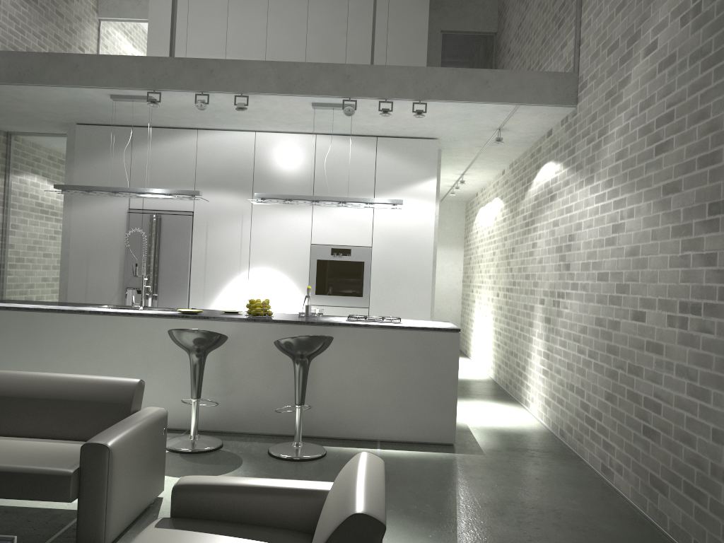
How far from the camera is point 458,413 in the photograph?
6.54 m

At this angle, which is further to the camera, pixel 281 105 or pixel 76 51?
pixel 76 51

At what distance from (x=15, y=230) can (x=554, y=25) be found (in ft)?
22.5

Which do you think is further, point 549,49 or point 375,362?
point 549,49

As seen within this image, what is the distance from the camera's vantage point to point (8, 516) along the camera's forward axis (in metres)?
3.37

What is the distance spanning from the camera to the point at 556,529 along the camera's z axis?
354 cm

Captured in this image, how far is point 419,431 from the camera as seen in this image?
5.24m

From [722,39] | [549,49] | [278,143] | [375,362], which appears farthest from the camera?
[278,143]

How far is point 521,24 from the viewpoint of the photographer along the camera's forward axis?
820 cm

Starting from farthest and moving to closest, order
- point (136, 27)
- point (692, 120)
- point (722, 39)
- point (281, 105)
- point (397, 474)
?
point (136, 27), point (281, 105), point (397, 474), point (692, 120), point (722, 39)

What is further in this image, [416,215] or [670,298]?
[416,215]

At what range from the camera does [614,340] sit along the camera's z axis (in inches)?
176

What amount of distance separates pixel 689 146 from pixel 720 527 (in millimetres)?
2001

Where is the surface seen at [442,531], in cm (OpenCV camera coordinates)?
(45, 143, 345)

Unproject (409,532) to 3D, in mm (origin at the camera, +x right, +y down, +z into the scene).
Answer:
(259, 1419, 3406)

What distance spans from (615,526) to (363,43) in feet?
25.0

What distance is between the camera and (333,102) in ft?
19.4

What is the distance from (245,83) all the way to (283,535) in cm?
438

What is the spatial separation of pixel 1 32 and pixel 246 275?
4.35 m

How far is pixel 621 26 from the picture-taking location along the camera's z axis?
15.2 ft

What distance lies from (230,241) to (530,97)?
3.63m

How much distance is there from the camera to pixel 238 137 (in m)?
7.22

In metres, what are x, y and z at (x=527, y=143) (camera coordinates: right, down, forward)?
(1.92, -1.48, 7.25)
